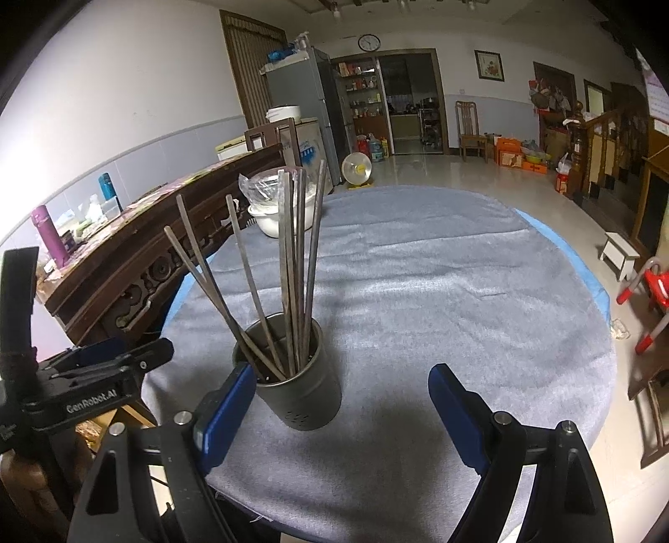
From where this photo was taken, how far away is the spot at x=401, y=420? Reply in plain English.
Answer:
Measured from the camera, the spot at x=401, y=420 is 22.5 centimeters away.
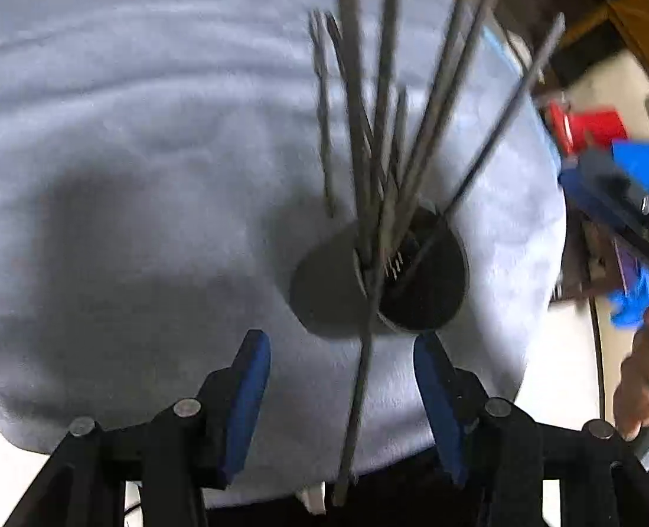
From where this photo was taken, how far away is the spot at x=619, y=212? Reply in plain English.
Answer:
Measured from the camera, the spot at x=619, y=212 is 12.4 centimeters away.
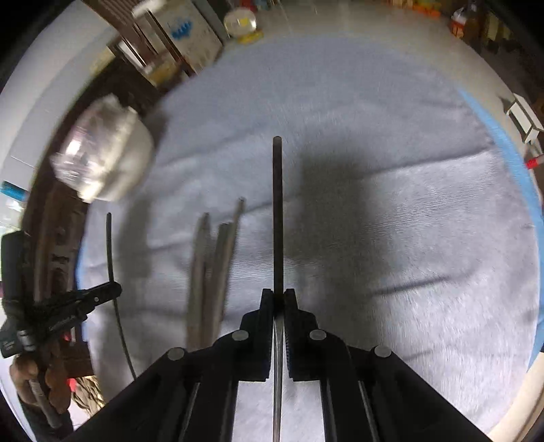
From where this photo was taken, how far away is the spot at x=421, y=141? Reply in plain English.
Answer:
Measured from the camera, the spot at x=421, y=141 is 16.4 centimeters away.
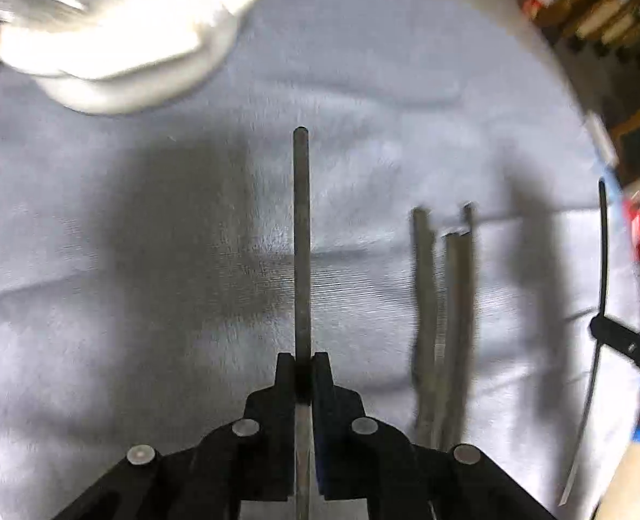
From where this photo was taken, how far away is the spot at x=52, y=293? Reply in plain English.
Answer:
Measured from the camera, the spot at x=52, y=293 is 14.5 centimeters away.
